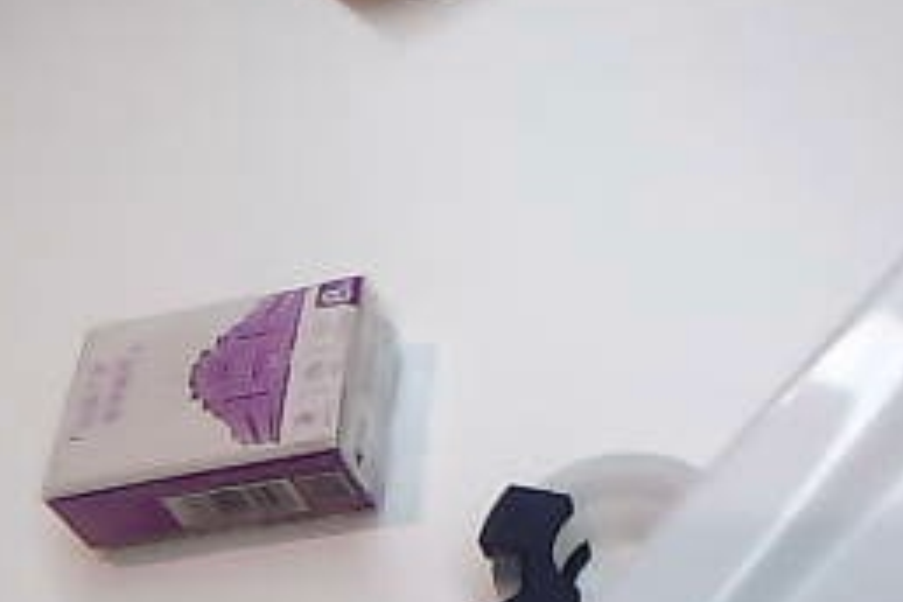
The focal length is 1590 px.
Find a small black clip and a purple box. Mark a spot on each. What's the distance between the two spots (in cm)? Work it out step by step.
Small black clip: at (526, 523), depth ≈ 31.4 cm
Purple box: at (215, 418), depth ≈ 35.1 cm
Gap across the image ≈ 6.9 cm
Depth gap = 35.1 - 31.4 = 3.7 cm
Straight-line distance = √(gap across the image² + depth gap²) = √(6.9² + 3.7²) = 7.8 cm
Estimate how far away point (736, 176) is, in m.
0.38
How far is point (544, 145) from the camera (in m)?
0.41
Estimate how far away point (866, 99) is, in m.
0.38
